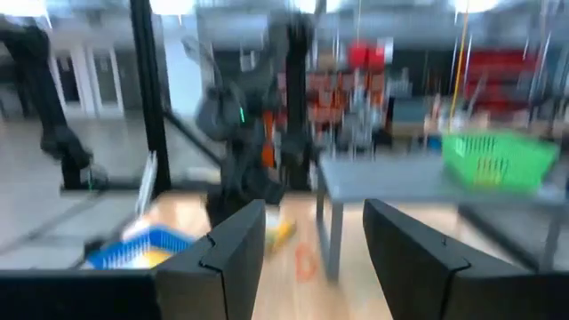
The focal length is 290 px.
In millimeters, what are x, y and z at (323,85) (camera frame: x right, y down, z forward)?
(292, -586, 2235)

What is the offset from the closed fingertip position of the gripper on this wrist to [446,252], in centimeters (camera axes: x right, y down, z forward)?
(2.6, 0.2, -4.5)

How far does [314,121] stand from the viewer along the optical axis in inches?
91.44

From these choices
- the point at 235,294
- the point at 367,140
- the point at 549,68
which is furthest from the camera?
the point at 549,68

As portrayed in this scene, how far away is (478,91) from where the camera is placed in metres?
3.67

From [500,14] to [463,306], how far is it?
4652mm

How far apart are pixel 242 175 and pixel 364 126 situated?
6.465 ft

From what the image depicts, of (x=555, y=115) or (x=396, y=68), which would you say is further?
(x=396, y=68)

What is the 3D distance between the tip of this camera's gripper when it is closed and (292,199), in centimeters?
61.5

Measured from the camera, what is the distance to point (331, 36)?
12.339 ft

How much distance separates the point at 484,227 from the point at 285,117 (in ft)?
1.55

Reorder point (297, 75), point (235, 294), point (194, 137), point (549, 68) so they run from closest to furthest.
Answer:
point (235, 294)
point (297, 75)
point (194, 137)
point (549, 68)

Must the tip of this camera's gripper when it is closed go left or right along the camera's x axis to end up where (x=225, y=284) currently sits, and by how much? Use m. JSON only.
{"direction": "left", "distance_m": 0.023}

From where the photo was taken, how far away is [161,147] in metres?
0.72

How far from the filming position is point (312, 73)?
222.2cm

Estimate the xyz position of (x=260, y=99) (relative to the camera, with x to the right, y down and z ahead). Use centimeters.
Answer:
(-3.6, -9.1, 42.2)

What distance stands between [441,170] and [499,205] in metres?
0.12

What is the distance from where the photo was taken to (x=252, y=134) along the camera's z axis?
41.9 cm

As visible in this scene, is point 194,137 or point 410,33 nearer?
point 194,137

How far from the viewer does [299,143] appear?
0.69 metres

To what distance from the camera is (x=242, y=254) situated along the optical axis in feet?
0.23

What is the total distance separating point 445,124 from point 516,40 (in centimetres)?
250.6

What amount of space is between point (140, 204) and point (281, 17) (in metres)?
0.52

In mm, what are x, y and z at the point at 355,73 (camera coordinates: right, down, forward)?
(528, -667, 2178)

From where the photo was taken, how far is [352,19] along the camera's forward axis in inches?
147.06

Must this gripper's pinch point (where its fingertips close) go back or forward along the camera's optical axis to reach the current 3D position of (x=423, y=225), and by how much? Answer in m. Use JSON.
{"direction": "back", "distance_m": 0.029}

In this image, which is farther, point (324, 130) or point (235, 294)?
point (324, 130)
